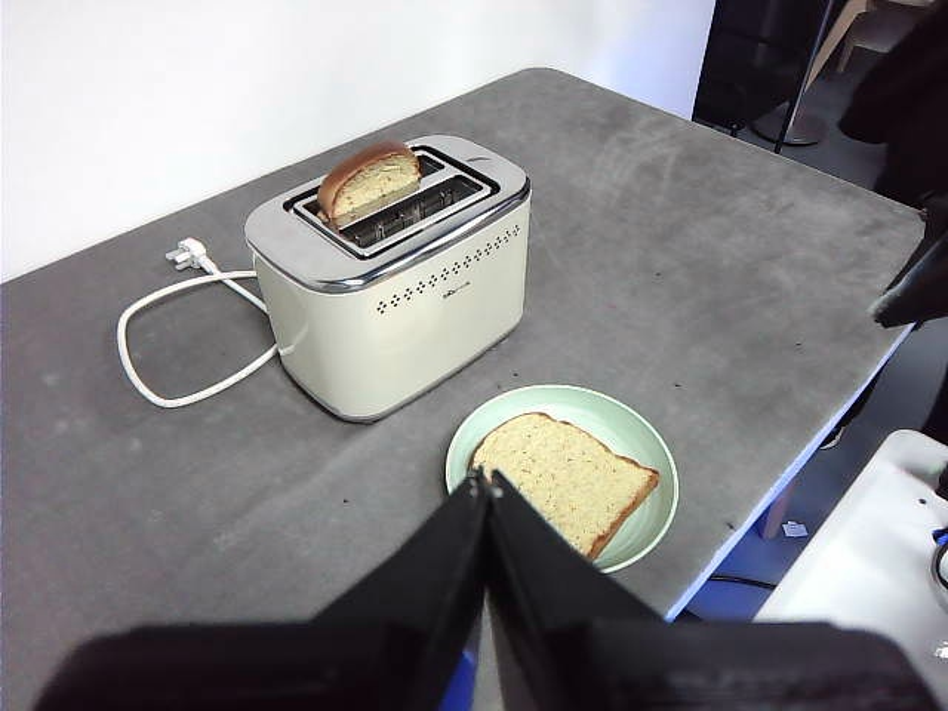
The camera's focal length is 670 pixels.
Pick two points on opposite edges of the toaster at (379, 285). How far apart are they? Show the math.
Physical size: about 25.4 cm
Edge pixels: (273, 328), (528, 226)
Size in the image = sqrt((528 - 273)^2 + (328 - 226)^2) = 275 px
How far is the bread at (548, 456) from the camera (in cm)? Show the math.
Physical size: about 14.1 cm
Edge pixels: (505, 422), (626, 518)
Size in the image = sqrt((626 - 505)^2 + (518 - 422)^2) = 154 px
Depth = focal length * physical size / size in the image = 670 * 14.1 / 154 = 61.3 cm
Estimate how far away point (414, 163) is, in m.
0.57
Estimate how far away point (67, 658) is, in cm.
49.3
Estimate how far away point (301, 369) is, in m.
0.63
